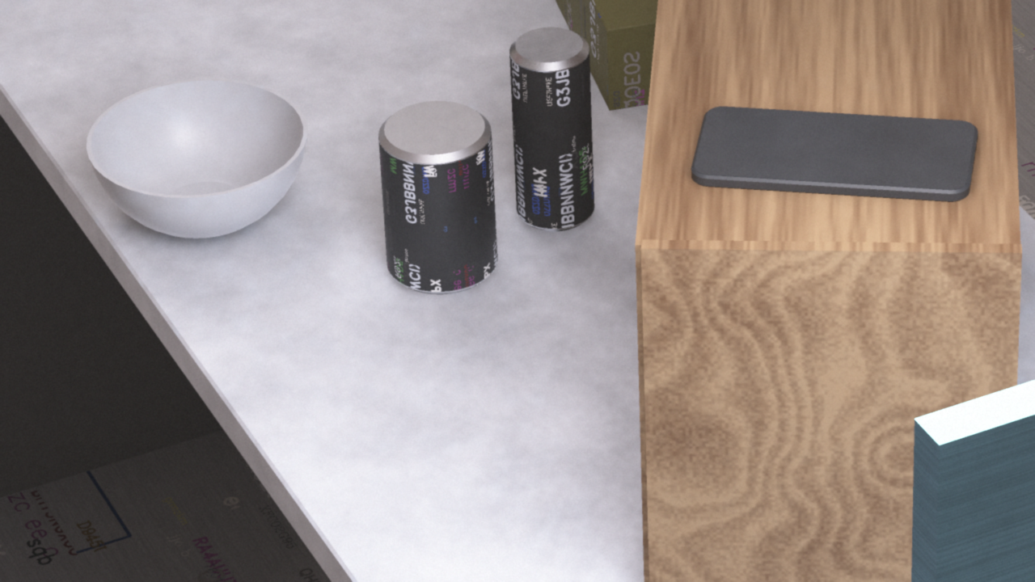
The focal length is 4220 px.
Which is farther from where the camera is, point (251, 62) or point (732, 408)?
point (251, 62)

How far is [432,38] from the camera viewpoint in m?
3.060

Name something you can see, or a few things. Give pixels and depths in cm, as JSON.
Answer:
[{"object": "phone", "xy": [835, 153], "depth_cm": 242.4}, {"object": "can", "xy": [438, 197], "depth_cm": 274.3}]

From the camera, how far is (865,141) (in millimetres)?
2433

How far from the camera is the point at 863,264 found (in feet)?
7.744

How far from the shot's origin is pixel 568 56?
9.108 feet

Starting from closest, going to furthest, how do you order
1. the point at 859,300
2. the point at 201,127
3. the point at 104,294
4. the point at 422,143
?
the point at 859,300 → the point at 422,143 → the point at 201,127 → the point at 104,294

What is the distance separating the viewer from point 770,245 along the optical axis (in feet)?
7.754

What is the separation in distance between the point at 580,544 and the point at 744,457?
16.4 cm

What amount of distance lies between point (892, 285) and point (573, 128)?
47.8 cm

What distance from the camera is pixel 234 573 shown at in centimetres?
367.7

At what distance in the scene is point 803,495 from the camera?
2.456 m

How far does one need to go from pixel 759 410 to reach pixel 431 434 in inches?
12.19

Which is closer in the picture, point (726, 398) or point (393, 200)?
point (726, 398)

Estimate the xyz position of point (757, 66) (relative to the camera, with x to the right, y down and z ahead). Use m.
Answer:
(0.143, -0.134, 2.521)

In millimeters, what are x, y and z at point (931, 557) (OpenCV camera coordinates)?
(170, 109, 1727)

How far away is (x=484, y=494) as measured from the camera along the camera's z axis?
2.611 meters

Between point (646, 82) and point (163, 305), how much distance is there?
0.399 metres
